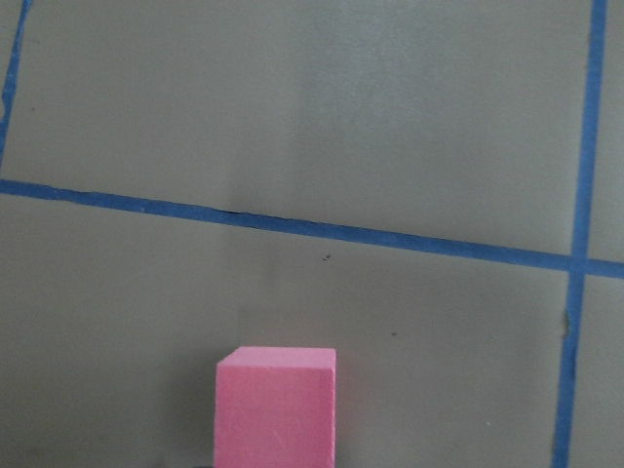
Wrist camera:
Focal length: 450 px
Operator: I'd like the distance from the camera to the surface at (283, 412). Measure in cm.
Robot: 23.0 cm
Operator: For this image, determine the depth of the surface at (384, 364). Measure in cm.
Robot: 28.7 cm
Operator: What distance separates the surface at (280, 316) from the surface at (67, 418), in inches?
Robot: 6.2 in
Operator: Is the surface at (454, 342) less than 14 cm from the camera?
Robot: no
